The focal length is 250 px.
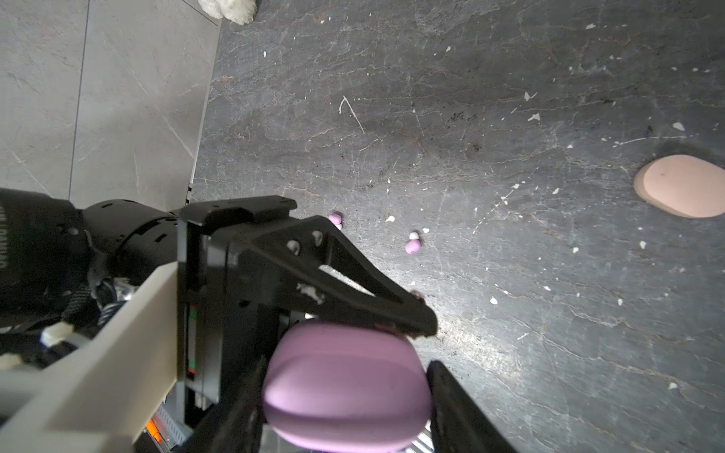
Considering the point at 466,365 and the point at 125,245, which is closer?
the point at 125,245

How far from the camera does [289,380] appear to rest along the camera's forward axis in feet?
0.28

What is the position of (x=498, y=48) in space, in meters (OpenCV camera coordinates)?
(0.176, -0.196, 0.298)

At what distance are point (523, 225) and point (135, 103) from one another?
0.72 m

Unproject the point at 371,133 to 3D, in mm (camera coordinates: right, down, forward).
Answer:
(33, -129, 376)

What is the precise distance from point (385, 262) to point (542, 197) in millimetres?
203

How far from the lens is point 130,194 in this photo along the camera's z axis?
1.873 ft

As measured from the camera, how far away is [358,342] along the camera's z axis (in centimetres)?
9.4

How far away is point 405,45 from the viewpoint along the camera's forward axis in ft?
1.14

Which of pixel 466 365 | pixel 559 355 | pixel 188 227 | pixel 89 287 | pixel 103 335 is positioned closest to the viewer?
pixel 103 335

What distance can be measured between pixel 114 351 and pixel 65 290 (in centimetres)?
8.2

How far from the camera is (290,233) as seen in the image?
0.366 ft

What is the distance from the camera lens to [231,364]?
105 millimetres

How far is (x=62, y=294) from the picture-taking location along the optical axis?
121 mm

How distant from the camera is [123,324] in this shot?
3.13 inches

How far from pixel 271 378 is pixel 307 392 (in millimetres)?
14

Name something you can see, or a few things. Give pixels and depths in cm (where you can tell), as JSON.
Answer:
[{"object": "peach oval case", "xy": [682, 186]}, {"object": "dark grey stone-like floor", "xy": [510, 97], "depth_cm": 29.4}, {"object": "lilac oval plastic case", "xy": [345, 388], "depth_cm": 8.7}]

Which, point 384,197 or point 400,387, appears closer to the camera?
point 400,387
